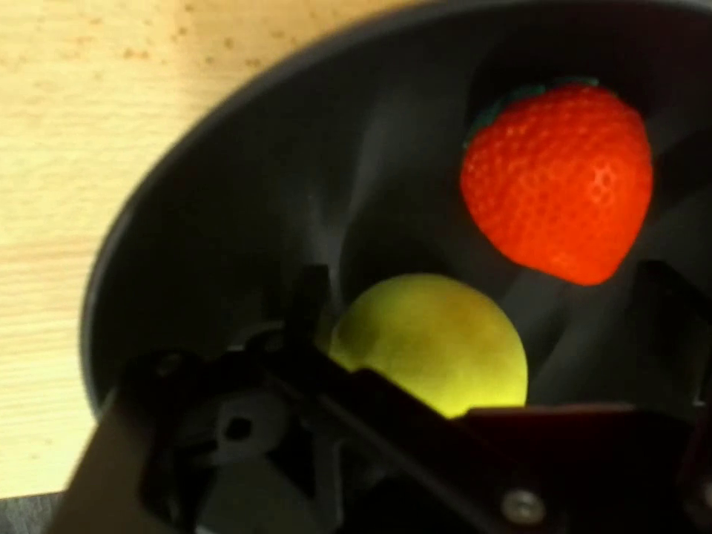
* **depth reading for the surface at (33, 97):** 142 mm.
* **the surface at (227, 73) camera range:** 140 mm.
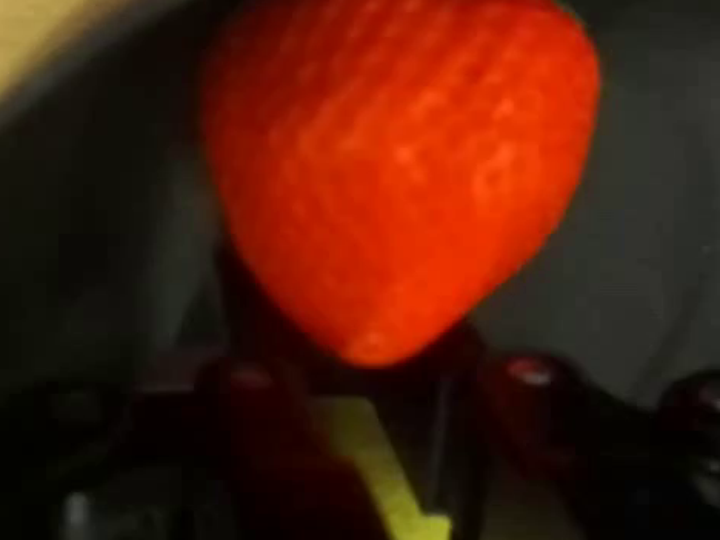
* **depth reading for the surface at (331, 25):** 130 mm.
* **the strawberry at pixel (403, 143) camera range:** 127 mm.
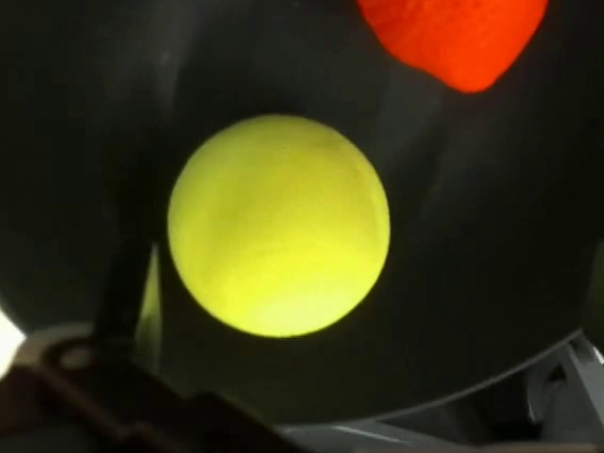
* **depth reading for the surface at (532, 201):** 218 mm.
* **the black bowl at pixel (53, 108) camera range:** 184 mm.
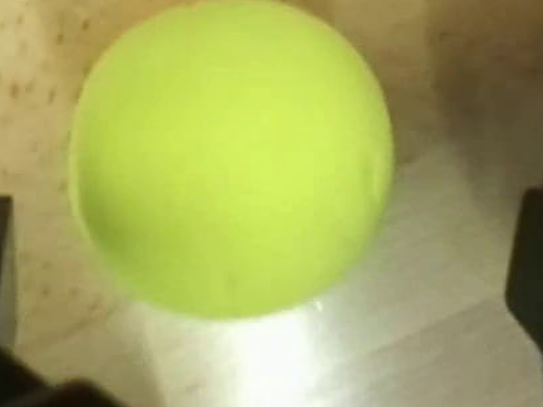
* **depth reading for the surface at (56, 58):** 201 mm.
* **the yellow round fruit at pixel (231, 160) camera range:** 156 mm.
